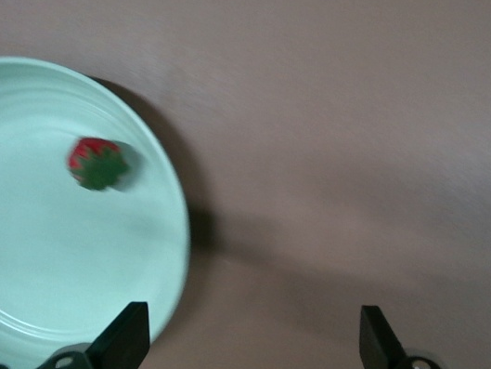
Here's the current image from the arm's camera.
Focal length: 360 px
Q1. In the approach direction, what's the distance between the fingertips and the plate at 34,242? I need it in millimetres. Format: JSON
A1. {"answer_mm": 75}

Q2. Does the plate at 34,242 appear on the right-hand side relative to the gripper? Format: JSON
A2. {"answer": false}

